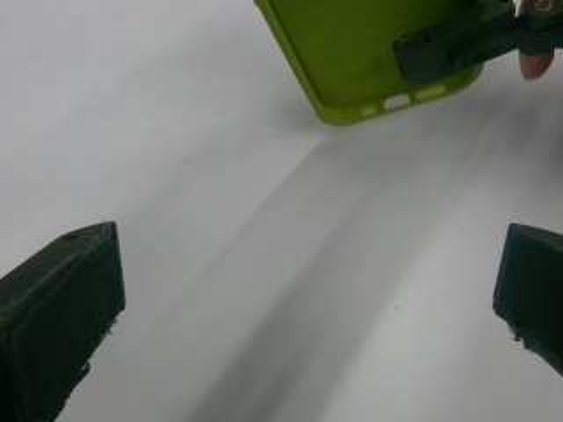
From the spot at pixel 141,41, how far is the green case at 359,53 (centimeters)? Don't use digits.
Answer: fourteen centimetres
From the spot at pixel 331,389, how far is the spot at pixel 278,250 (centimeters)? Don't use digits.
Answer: six centimetres
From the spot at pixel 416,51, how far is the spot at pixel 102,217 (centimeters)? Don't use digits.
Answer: fifteen centimetres
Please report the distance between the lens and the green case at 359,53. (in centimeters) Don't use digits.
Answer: sixteen centimetres
